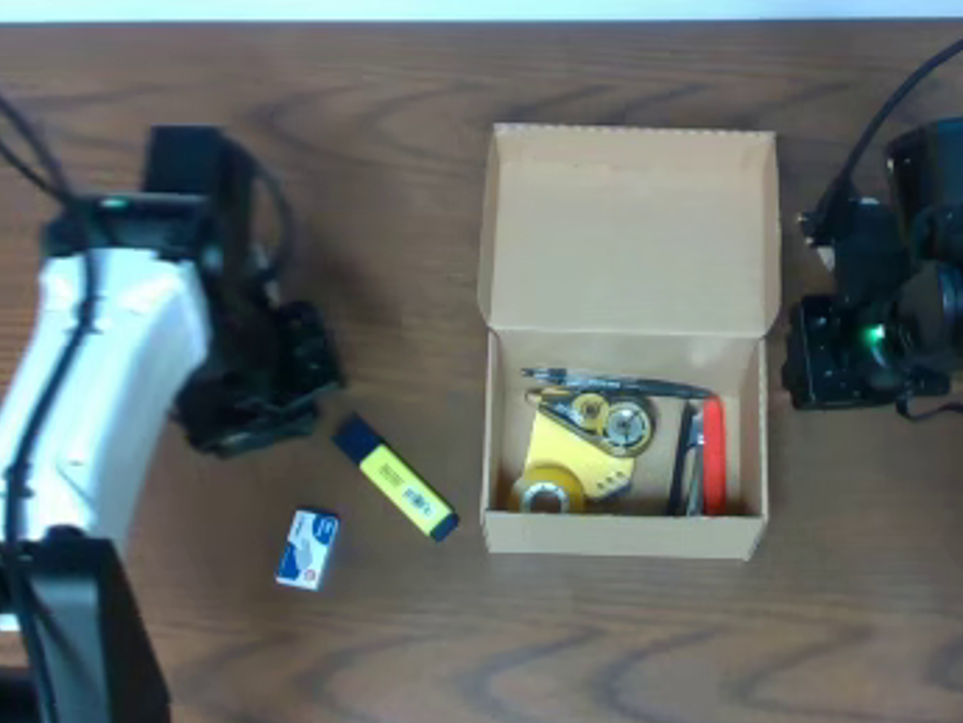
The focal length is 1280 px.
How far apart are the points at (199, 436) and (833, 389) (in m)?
0.381
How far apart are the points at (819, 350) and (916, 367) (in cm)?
6.2
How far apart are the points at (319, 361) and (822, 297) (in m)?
0.304
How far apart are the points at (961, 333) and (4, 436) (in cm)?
43.0
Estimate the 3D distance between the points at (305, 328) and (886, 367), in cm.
34.8
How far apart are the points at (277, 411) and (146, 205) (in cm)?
18.2
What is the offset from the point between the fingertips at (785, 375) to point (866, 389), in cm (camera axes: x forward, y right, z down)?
-9.6, 3.3, 1.7
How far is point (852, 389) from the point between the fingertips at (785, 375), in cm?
10.4
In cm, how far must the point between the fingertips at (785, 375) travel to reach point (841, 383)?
10.5
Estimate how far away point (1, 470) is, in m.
0.487
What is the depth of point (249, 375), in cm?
72.9
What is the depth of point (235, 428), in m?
0.771
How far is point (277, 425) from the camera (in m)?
0.781
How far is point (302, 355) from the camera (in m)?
0.776
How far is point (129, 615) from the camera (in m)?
0.482
